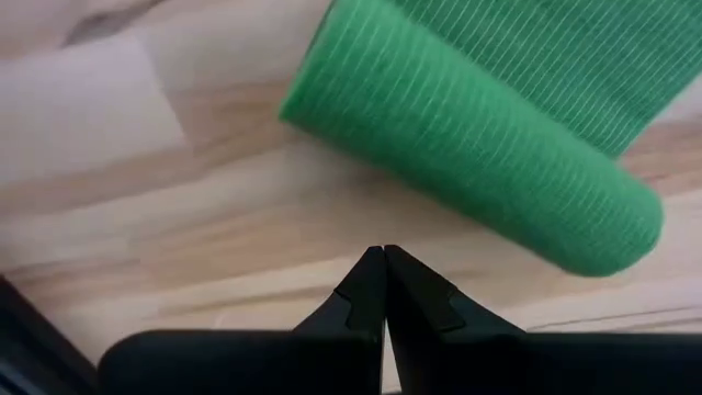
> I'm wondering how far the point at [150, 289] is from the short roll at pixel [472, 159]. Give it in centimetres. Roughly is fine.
around 14 centimeters
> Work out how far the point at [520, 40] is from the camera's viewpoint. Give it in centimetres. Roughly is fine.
around 9 centimeters
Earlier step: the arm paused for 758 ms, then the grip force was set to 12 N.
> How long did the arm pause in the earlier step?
758 ms
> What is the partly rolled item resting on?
It is resting on a wooden surface.
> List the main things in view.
green rolled material, wooden surface, black gripper
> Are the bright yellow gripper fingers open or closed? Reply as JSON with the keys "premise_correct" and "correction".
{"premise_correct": false, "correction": "The gripper fingers are black, not bright yellow."}
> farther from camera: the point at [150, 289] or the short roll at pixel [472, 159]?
the point at [150, 289]
